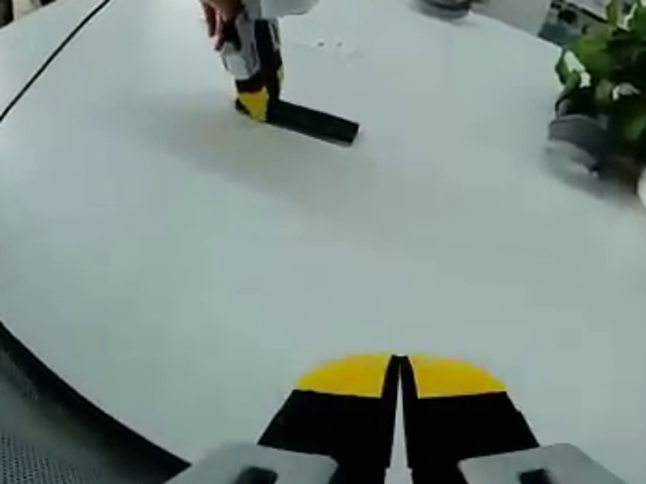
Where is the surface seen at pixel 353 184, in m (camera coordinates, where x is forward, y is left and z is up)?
(0.391, -0.031, 0.058)

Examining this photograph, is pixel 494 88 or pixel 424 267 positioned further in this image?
pixel 494 88

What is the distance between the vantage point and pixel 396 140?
1.470 ft

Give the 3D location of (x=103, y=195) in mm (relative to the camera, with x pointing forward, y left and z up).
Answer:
(337, 216, 35)

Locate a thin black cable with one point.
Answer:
(34, 78)

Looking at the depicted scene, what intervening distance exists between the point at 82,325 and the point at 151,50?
455 millimetres

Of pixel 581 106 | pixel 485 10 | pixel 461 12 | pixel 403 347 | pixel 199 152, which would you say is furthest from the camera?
pixel 485 10

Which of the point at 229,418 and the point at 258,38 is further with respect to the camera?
the point at 258,38

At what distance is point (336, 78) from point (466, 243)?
0.32 metres

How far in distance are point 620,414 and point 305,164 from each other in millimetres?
390

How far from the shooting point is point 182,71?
49.1cm

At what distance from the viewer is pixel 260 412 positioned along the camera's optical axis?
24.1 centimetres

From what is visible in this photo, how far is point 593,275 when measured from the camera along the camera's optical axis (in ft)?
1.12

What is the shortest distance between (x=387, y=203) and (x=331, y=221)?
0.205 feet

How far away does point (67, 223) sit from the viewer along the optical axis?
12.18 inches

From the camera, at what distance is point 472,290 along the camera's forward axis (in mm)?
322

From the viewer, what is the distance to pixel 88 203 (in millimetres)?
328

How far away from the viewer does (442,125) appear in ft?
1.60
